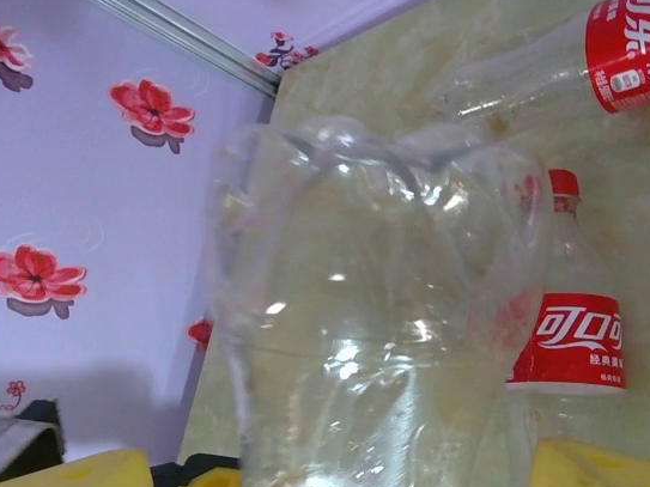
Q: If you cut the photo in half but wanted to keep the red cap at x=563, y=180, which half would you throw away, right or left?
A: Left
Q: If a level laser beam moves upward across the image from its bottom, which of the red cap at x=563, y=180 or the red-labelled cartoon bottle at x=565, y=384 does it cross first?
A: The red-labelled cartoon bottle
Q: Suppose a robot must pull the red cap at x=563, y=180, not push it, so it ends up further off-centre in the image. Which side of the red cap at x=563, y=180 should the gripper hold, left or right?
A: Right
